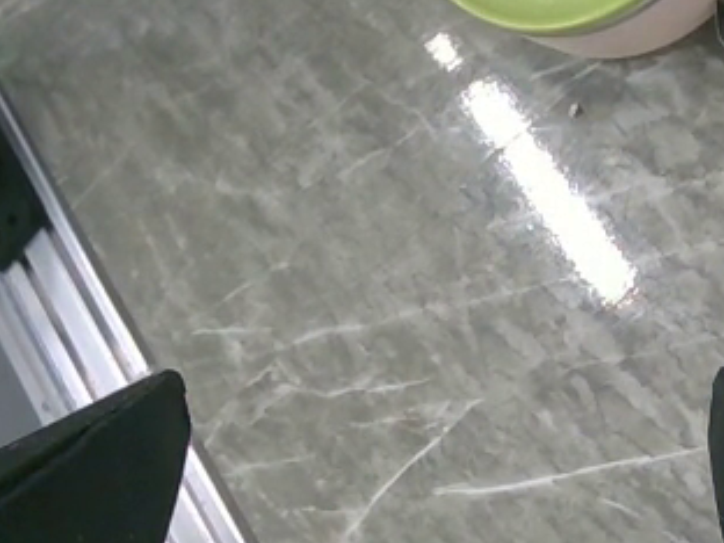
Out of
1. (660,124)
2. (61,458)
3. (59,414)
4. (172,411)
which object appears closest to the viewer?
(61,458)

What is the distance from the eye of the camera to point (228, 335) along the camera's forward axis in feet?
1.52

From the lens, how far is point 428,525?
0.40 m

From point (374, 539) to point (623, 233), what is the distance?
18.3 centimetres

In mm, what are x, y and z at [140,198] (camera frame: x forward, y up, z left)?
(492, 38, 114)

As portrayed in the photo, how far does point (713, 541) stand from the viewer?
329 millimetres

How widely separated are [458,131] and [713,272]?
0.399ft

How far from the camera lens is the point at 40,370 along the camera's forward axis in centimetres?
54.1

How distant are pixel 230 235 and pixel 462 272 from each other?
0.425ft

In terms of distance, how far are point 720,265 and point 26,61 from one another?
40.1 cm

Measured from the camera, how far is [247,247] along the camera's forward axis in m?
0.45

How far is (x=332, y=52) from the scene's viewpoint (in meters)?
0.42

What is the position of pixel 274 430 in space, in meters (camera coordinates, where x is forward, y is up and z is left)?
(0.448, -0.077, 0.041)

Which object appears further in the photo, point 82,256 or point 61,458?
point 82,256

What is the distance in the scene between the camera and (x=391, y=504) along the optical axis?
412 mm

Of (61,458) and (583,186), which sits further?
(583,186)

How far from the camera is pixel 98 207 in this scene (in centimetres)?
51.1

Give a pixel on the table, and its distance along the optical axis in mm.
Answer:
[481,335], 382 mm
